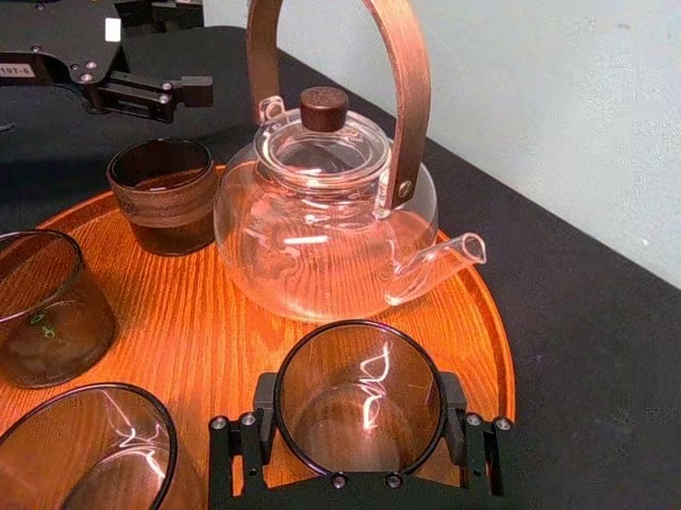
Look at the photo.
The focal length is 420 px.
### What's the distance to the spot at pixel (555, 420) from the camera position (inches)? Digits only.
9.0

### How far back from the lens is the tray near (233, 341) (inches)? Digits only.
10.1

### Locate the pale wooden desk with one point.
No pale wooden desk in this image.

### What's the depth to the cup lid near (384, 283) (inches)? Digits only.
No cup lid in view.

### Straight-line distance, the spot at pixel (253, 335) to the spot at pixel (532, 184) (inches)? Digits only.
11.0

